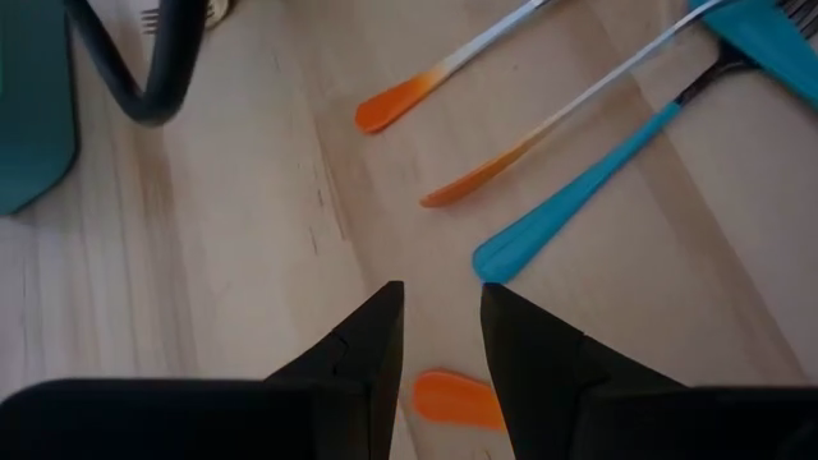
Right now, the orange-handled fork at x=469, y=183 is 8 cm from the gripper tips.
